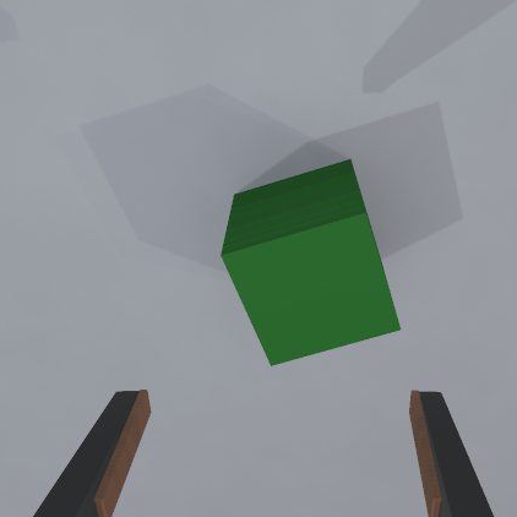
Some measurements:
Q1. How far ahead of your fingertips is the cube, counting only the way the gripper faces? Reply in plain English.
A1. The forward distance from the fingertips along the tool axis to the cube is 6.1 centimeters.

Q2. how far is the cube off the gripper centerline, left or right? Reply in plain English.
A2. The lateral offset of the cube from the gripper fingertips is 0.5 centimeters to the right.

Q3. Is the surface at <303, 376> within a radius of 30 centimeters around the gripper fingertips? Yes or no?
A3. yes

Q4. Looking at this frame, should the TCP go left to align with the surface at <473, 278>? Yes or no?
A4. no

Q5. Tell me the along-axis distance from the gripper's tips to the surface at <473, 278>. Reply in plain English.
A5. Measured along the approach axis, the fingertips are short of the surface at <473, 278> by 11.6 centimeters.

